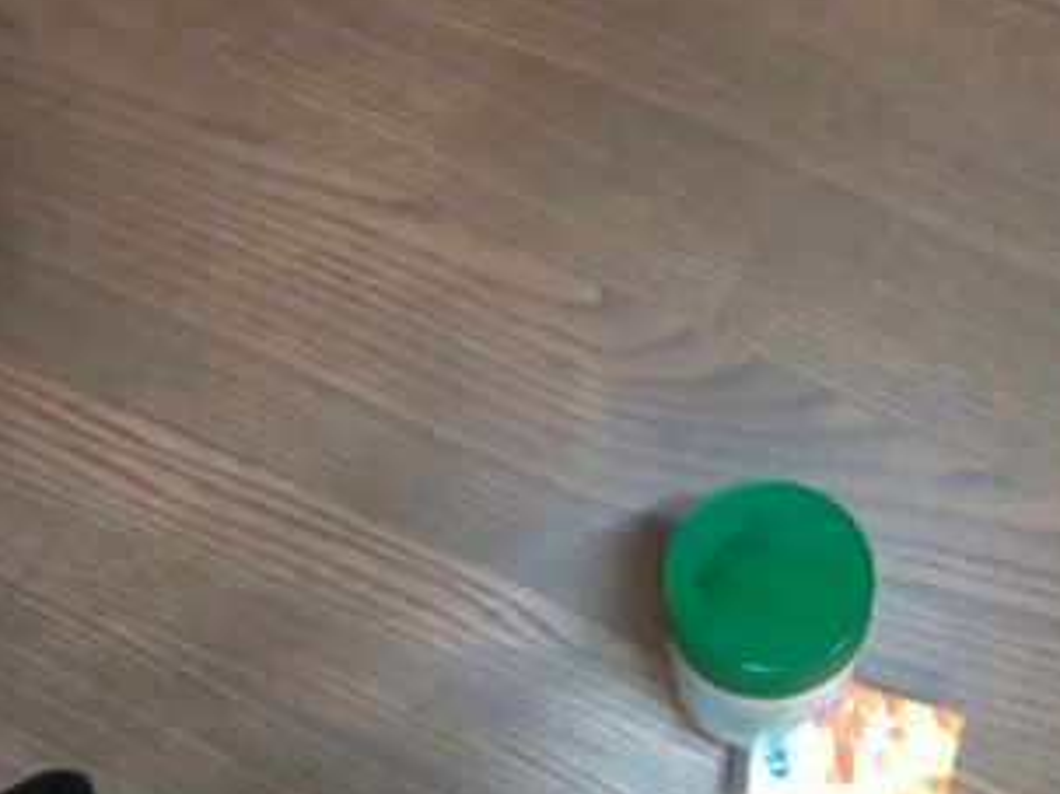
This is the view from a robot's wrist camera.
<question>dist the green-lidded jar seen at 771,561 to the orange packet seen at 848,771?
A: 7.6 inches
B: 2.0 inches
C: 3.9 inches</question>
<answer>C: 3.9 inches</answer>
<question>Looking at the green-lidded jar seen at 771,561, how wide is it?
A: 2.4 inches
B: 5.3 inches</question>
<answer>A: 2.4 inches</answer>
